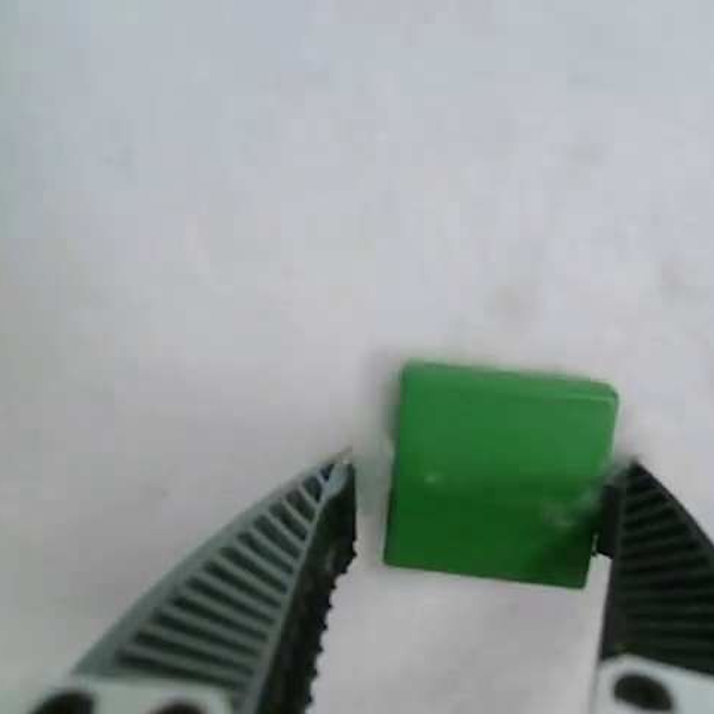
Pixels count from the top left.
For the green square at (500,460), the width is 33 mm.
